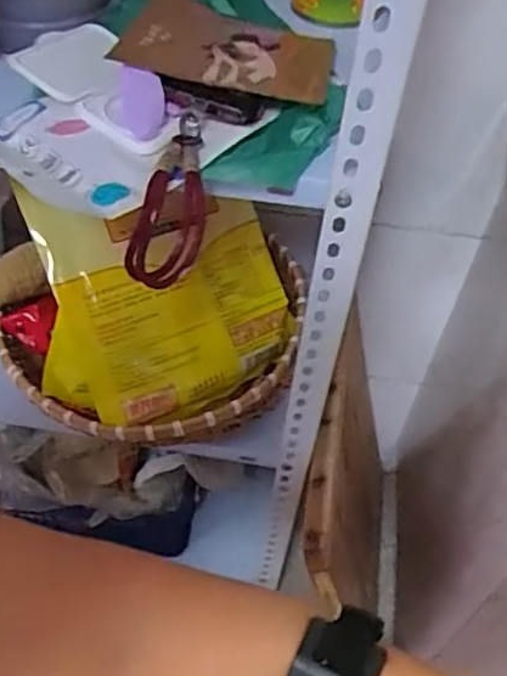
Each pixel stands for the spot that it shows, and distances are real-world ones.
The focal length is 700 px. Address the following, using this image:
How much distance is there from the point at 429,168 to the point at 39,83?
48.9 centimetres

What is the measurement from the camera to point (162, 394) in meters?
0.712

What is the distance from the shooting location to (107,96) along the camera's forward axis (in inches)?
20.58

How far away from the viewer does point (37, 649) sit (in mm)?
264

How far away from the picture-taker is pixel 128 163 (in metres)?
0.503

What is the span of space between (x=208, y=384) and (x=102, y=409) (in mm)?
112

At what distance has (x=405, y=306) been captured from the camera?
3.344 ft

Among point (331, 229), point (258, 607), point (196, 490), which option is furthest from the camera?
point (196, 490)

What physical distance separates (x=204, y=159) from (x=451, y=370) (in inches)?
26.08

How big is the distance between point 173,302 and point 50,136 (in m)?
0.245

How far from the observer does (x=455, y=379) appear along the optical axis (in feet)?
3.450

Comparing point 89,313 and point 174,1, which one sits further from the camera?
point 89,313

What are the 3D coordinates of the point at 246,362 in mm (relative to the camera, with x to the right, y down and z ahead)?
(-8, 27, 754)

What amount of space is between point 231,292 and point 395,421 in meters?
0.532

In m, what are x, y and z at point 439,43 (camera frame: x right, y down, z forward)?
(0.181, -0.287, 0.725)

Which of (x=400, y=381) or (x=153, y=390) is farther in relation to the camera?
(x=400, y=381)

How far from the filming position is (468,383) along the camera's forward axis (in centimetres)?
102.8

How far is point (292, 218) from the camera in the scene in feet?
2.926

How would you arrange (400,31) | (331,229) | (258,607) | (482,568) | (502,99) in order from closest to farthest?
(258,607) → (400,31) → (331,229) → (482,568) → (502,99)

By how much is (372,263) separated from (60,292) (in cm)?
45.7

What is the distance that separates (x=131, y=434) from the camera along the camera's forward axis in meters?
0.699

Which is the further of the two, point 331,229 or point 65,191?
point 331,229

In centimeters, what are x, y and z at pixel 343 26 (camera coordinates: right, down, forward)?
(7.8, -27.4, 65.1)
